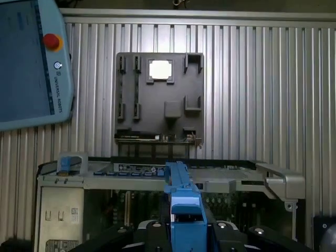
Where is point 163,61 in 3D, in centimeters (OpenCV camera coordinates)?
(-1.0, -15.3, 46.9)

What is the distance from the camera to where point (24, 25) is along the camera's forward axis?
45.4 centimetres

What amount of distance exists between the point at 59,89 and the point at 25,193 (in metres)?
0.262

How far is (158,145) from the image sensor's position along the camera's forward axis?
48.2cm

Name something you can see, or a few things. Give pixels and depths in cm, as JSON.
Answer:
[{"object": "teach pendant", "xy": [29, 63], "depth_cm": 45.5}]

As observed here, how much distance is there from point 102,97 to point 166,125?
0.164 m

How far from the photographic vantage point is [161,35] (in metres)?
0.493

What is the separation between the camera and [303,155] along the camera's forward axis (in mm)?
484

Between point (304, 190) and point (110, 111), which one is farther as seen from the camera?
point (110, 111)

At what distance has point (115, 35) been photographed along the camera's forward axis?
1.616 ft

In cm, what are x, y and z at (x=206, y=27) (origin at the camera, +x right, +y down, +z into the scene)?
(9.4, -24.4, 49.7)

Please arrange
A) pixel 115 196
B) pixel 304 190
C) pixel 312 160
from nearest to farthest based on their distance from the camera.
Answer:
1. pixel 304 190
2. pixel 115 196
3. pixel 312 160

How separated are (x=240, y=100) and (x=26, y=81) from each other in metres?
0.489

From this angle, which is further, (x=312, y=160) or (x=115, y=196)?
(x=312, y=160)

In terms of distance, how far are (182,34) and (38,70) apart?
1.118 ft

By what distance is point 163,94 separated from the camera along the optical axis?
47.9 cm

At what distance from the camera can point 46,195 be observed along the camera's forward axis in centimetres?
31.5

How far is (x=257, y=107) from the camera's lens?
48.7 cm
